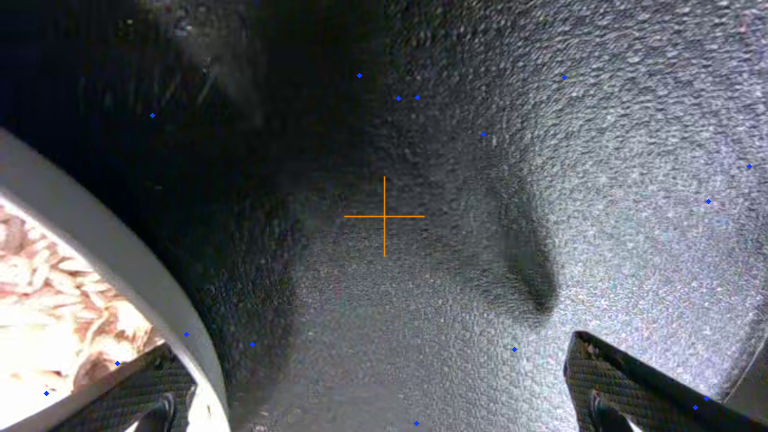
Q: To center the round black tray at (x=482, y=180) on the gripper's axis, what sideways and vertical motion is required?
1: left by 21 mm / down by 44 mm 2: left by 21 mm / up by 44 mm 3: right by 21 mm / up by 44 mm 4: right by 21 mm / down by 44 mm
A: 3
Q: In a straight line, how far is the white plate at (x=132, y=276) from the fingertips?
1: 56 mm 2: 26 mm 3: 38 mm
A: 1
